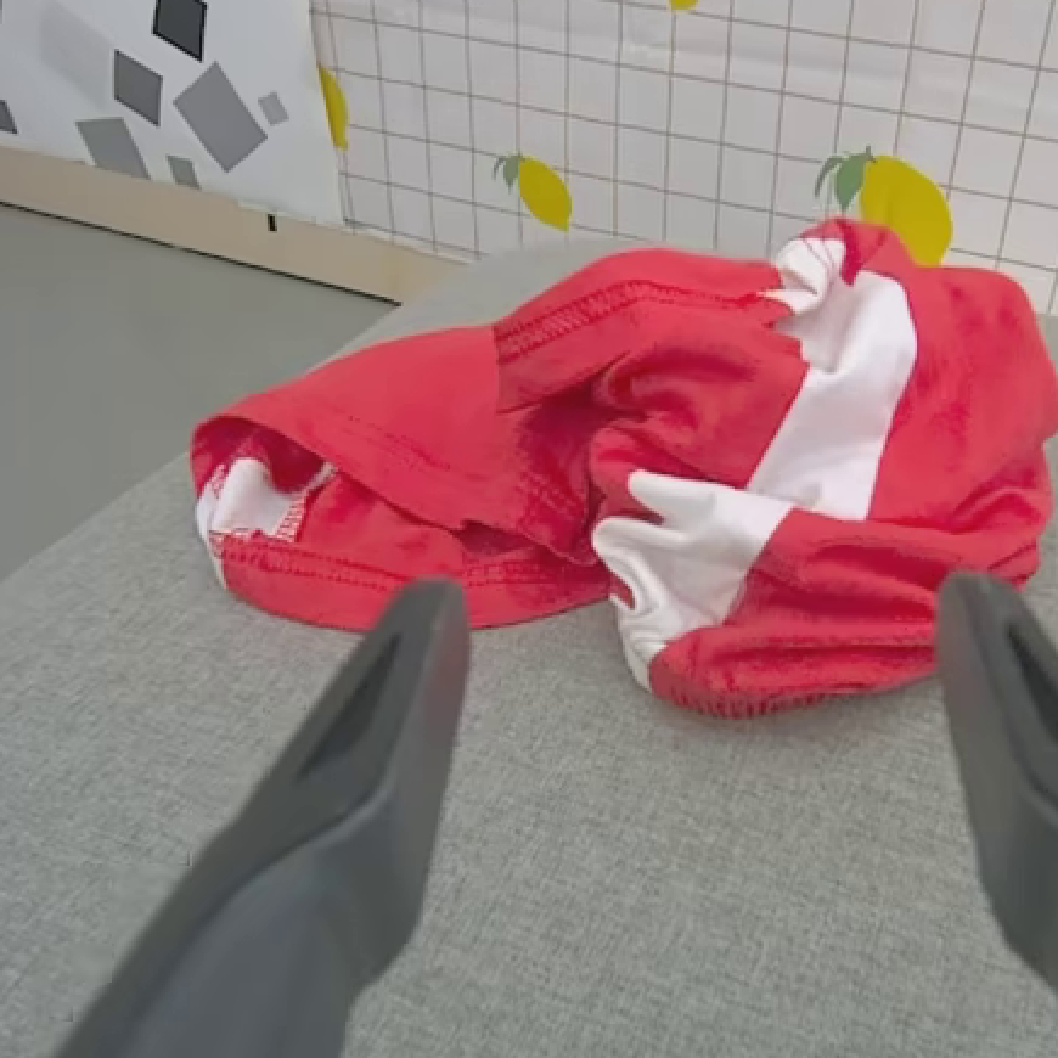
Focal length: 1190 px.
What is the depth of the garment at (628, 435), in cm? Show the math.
Real size ≈ 10.9 cm
Edges: (602, 262), (669, 700)
Size in pixels = √((669 - 602)² + (700 - 262)²) = 443 px
Distance from the camera = focal length × real size / size in pixels = 1190 × 10.9 / 443 = 29.3 cm
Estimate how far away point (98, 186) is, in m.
1.371
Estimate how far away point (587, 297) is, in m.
0.295
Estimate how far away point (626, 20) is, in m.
1.003
